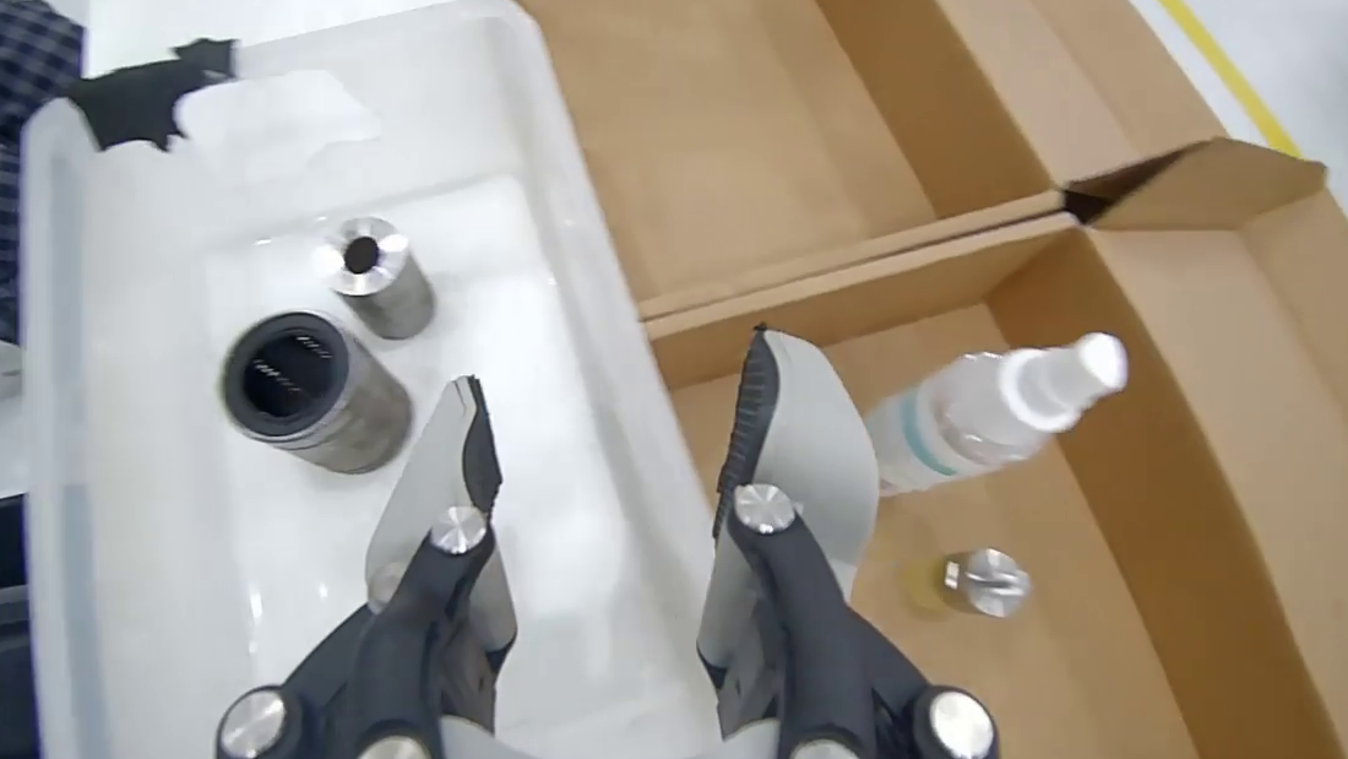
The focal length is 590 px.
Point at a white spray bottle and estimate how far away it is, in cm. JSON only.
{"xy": [990, 413], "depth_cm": 17.5}
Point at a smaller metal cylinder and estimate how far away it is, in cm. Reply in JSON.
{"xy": [378, 272], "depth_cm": 24.5}
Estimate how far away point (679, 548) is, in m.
0.18
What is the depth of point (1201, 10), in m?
1.34
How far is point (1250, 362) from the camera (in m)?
0.27
